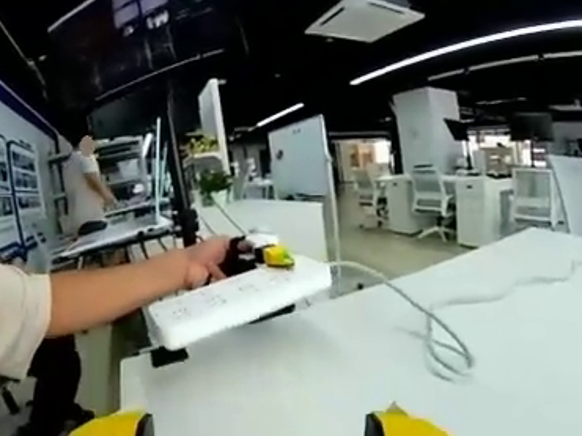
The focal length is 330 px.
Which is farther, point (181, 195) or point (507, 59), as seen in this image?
point (507, 59)

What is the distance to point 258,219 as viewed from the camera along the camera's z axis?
2.017 m

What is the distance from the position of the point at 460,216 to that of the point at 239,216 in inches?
101.49

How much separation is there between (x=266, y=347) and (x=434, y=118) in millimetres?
6335

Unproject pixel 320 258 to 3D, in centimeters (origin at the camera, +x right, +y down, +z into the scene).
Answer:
(19.6, 27.1, 219.9)

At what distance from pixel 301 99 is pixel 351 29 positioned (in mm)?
2531

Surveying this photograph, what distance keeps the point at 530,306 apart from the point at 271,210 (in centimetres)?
182.6

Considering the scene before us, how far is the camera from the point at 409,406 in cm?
26.1

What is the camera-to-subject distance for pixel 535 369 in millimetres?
268

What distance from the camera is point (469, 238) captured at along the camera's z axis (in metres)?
3.363

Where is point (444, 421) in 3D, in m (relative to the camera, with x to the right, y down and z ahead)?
(0.144, 0.174, 0.233)

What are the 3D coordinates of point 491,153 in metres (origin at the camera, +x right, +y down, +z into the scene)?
(3.608, -1.277, 5.117)

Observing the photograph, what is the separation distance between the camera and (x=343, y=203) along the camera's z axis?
583.5 centimetres

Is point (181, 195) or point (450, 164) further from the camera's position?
point (450, 164)

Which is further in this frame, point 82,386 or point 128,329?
point 128,329

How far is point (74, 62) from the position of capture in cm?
74.8

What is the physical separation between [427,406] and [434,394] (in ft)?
0.068

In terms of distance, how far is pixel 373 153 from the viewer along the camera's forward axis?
5854 millimetres

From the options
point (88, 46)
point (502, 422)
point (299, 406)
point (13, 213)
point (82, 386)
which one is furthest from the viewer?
point (13, 213)

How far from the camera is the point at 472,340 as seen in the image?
356 mm

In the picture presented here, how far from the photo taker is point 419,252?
11.463 feet

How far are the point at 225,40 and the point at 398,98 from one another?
232.59 inches

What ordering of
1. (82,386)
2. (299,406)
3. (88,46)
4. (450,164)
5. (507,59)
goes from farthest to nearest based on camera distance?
1. (450,164)
2. (507,59)
3. (82,386)
4. (88,46)
5. (299,406)
